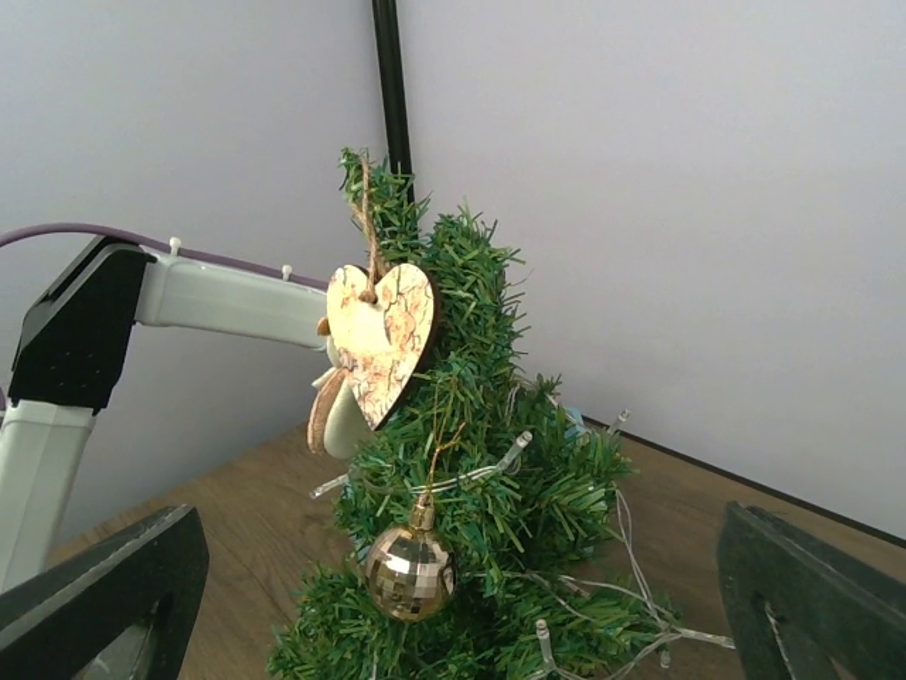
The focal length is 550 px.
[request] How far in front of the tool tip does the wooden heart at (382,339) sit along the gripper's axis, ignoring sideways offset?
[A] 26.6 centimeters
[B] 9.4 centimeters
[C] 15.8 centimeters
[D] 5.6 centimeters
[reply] C
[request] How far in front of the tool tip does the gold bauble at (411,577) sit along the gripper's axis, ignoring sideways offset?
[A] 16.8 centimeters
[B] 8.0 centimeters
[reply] B
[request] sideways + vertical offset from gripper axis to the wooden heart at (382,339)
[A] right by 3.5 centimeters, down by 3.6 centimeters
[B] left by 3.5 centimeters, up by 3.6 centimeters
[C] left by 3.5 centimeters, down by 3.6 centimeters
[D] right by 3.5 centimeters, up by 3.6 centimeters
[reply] C
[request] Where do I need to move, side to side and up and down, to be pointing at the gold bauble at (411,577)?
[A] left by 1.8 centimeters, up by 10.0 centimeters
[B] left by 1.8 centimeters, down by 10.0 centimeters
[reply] B
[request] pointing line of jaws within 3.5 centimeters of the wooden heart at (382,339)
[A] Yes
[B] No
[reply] B
